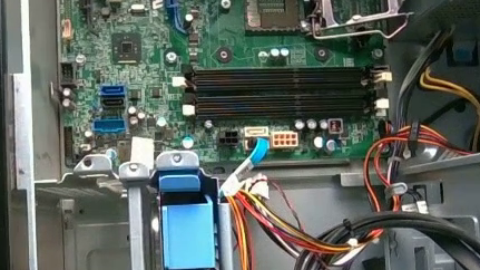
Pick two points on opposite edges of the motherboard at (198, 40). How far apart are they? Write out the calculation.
True size ≈ 24.6 cm
Opposite edges: (60, 43), (383, 38)
Size in pixels = √((383 − 60)² + (43 − 38)²) = 323 px
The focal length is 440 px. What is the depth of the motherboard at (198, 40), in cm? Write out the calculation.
Distance = focal length × true size / size in pixels = 440 × 24.6 / 323 = 33.5 cm
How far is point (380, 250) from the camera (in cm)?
34.0
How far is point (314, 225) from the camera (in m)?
0.346
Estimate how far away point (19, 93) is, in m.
0.171
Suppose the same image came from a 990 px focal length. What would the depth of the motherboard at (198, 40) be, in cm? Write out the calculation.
Distance = focal length × true size / size in pixels = 990 × 24.6 / 323 = 75.4 cm
